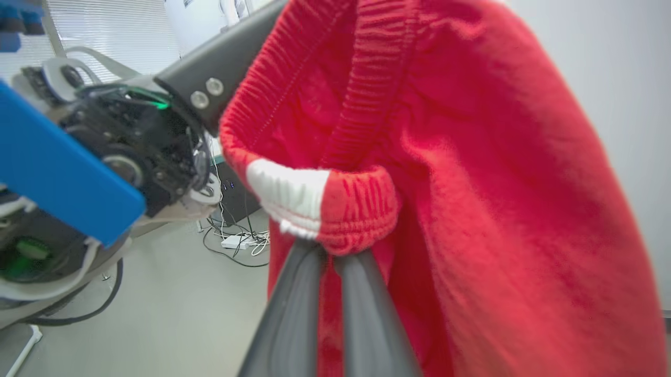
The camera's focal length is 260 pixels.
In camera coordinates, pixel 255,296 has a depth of 1036 mm.
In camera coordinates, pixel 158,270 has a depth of 1469 mm.
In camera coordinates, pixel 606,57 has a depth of 415 mm.
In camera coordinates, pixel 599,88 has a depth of 435 mm.
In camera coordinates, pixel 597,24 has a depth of 406 mm.
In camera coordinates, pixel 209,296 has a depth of 1111 mm.
